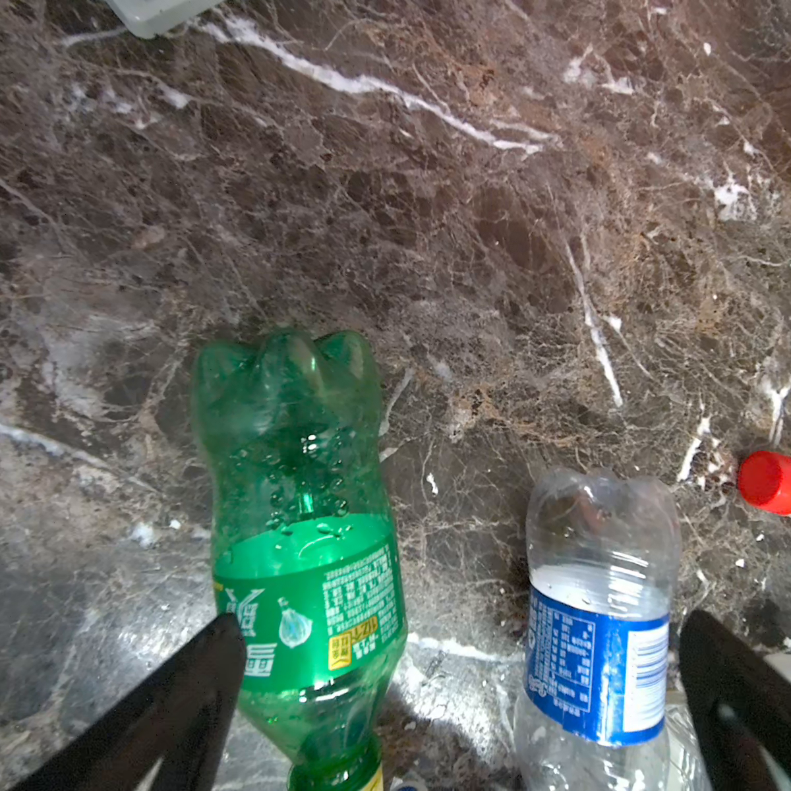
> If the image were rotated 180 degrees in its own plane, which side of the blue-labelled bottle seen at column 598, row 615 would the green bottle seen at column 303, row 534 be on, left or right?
Right
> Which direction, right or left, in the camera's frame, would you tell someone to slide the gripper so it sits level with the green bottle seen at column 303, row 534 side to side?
Left
